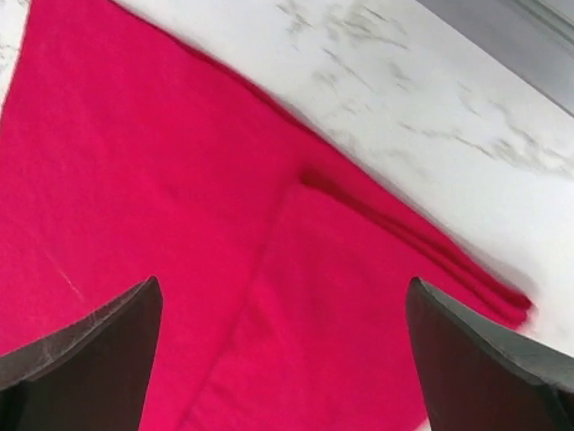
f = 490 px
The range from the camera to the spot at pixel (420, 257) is 0.24 m.
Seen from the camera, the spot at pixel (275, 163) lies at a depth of 0.26 m.
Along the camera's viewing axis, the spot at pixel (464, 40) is 0.21 m out.
